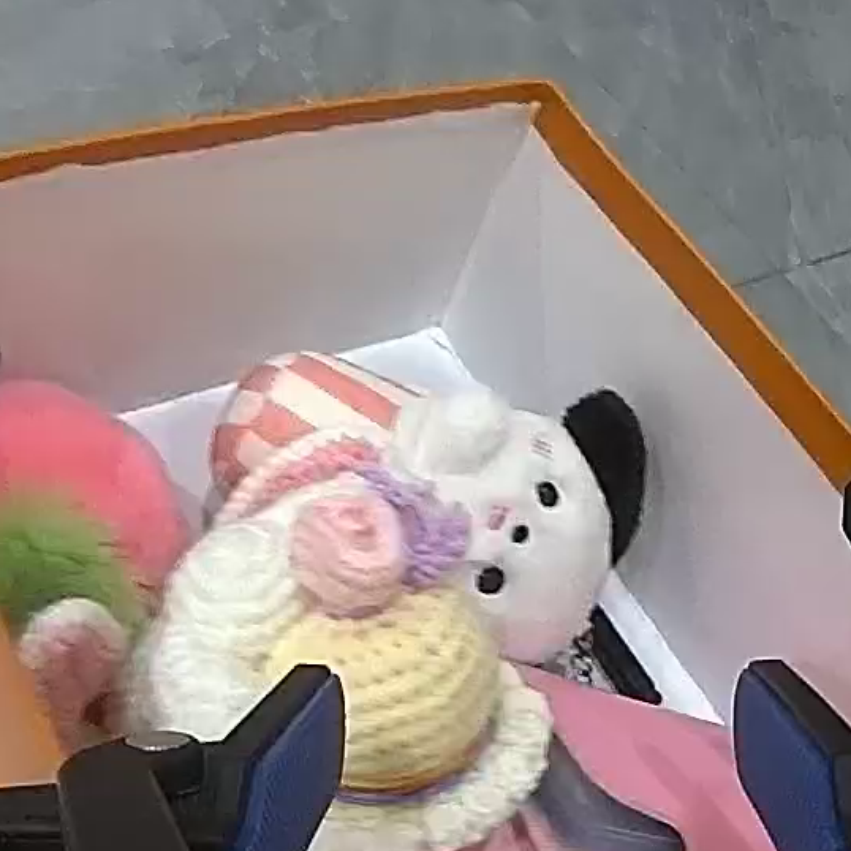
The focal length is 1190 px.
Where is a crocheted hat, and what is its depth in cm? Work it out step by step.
Position in the image: (334, 563)
Edge pixels: (207, 534), (516, 811)
Size in the image = sqrt((516 - 207)^2 + (811 - 534)^2) = 415 px
True size ≈ 8.3 cm
Distance = focal length * true size / size in the image = 1190 * 8.3 / 415 = 23.8 cm
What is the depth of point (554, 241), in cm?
36.6
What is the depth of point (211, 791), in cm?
10.3
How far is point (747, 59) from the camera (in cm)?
157.3
